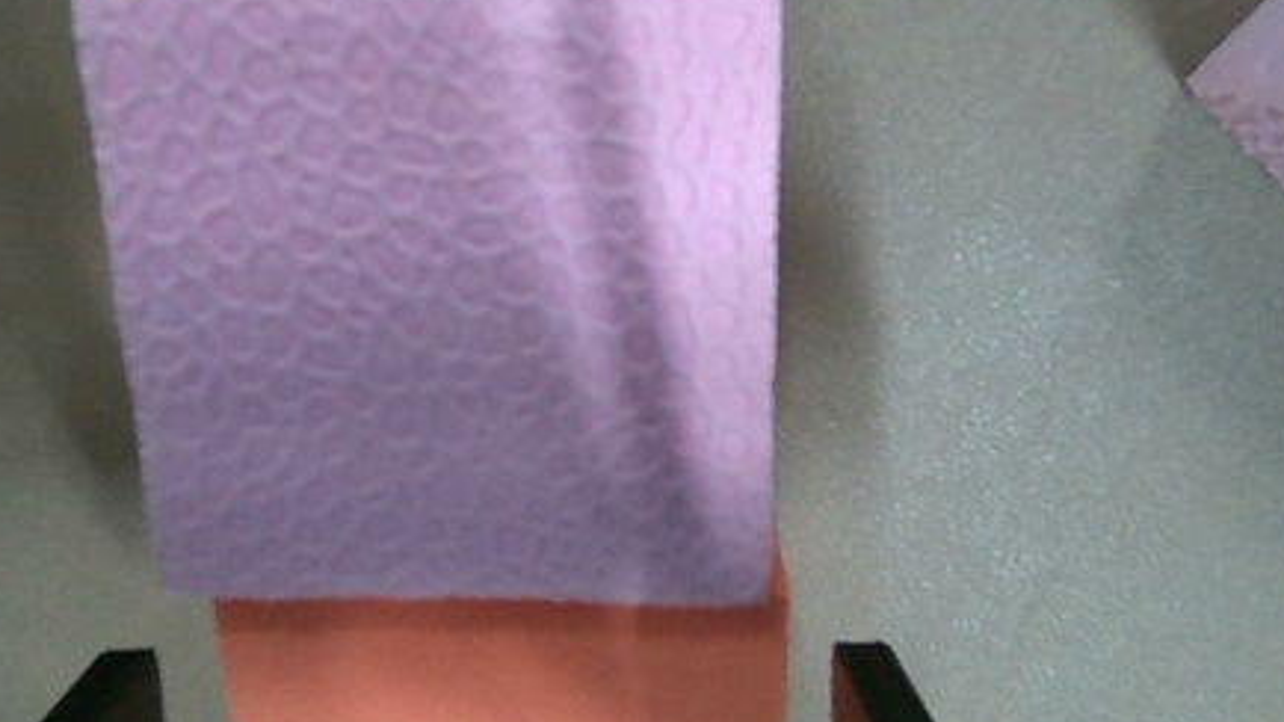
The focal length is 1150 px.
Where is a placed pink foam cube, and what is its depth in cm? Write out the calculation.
Location: (439, 211)
Edges: (113, 278), (773, 278)
Apparent span = 773 − 113 = 660 px
Real span ≈ 6.1 cm
Depth = focal length × real span ÷ apparent span = 1150 × 6.1 ÷ 660 = 10.6 cm
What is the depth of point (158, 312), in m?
0.107
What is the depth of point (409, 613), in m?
0.123
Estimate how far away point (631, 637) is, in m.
0.124
